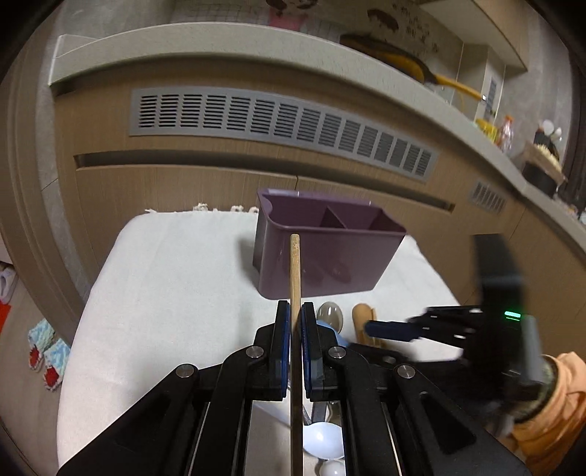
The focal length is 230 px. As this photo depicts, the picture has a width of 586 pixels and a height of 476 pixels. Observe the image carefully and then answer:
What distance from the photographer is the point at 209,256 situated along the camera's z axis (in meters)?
0.294

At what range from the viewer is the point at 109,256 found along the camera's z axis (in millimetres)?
239

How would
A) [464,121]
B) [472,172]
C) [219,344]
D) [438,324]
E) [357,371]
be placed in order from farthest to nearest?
[472,172]
[464,121]
[219,344]
[438,324]
[357,371]

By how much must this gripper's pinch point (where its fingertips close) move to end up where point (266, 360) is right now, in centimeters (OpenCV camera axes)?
(-1.0, 0.8, -5.3)

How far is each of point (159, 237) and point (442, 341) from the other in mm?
372

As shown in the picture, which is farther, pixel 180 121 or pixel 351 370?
pixel 180 121

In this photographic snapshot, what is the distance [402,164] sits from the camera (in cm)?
38.6

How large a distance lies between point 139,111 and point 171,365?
1.151 feet

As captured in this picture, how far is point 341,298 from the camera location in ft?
0.960

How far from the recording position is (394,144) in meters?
0.358

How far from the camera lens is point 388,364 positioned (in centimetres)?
14.6

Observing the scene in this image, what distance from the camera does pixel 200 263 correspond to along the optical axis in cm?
28.0

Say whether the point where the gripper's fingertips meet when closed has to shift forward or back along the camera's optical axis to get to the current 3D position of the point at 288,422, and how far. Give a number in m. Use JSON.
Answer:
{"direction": "forward", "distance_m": 0.020}

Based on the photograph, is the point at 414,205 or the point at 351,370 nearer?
the point at 351,370

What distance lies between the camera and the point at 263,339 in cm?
8.9

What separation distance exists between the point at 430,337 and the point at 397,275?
0.215 meters

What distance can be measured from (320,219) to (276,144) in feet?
0.469

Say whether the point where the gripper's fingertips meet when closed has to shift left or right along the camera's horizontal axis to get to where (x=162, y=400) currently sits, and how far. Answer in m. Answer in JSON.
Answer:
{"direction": "left", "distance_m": 0.042}

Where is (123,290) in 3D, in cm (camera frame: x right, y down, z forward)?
(-20.1, 5.1, 20.7)

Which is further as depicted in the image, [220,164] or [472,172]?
[472,172]

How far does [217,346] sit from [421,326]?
192mm

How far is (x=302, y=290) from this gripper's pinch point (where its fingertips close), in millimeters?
139

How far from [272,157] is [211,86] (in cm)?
15.3

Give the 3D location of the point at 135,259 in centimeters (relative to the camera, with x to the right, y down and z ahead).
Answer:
(-21.3, 1.6, 24.9)

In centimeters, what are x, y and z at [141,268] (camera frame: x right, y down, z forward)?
(-19.6, 2.7, 24.1)

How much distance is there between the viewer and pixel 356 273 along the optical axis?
0.278m

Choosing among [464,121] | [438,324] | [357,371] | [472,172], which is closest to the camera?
[357,371]
